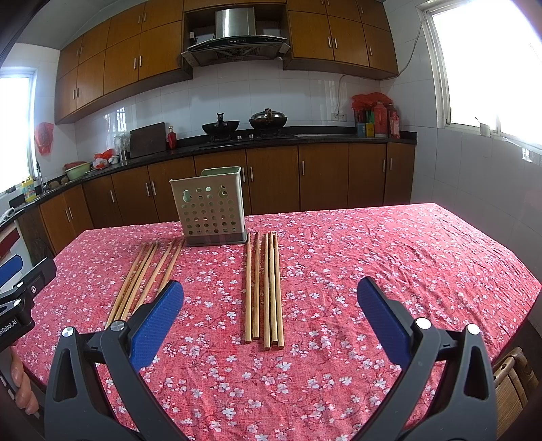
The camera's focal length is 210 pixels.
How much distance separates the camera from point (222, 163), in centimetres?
Looks like 144.1 centimetres.

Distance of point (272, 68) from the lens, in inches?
Roughly 65.6 inches.

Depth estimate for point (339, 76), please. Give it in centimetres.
Around 175.1 centimetres.

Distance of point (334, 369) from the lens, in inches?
It's roughly 6.6 inches from the lens.

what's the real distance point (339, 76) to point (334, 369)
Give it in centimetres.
About 240.2 centimetres apart.

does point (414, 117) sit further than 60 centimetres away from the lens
Yep.

